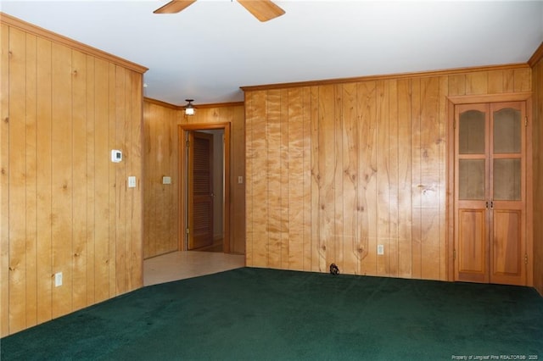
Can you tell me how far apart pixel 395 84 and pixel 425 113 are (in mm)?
521

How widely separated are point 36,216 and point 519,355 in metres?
3.89

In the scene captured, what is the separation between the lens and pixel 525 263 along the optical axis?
446 centimetres

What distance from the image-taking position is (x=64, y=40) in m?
3.59

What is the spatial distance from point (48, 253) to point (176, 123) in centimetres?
389

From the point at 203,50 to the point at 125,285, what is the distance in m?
2.66

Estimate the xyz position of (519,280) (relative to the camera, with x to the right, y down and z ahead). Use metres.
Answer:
(2.83, 1.15, 4.50)

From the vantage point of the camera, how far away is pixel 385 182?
4949 mm

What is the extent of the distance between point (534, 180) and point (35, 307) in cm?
513

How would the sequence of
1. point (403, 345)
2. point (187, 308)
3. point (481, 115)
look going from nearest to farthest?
point (403, 345)
point (187, 308)
point (481, 115)

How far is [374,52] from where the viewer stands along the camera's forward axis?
405cm

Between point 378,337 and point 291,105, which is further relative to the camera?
point 291,105

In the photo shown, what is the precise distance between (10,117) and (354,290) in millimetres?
3675

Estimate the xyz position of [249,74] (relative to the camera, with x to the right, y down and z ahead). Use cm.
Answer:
(-27, -131, 489)

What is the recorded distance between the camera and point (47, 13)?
309 centimetres

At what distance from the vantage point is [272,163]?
5.48 meters

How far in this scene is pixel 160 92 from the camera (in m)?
5.85

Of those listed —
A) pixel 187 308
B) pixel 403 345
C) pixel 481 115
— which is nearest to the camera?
pixel 403 345

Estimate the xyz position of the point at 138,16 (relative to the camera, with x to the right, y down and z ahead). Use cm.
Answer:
(-106, -131, 315)

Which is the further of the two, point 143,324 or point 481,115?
point 481,115

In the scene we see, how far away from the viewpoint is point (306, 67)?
456 centimetres

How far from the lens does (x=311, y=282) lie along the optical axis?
4719 mm

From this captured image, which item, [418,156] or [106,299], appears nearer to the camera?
[106,299]
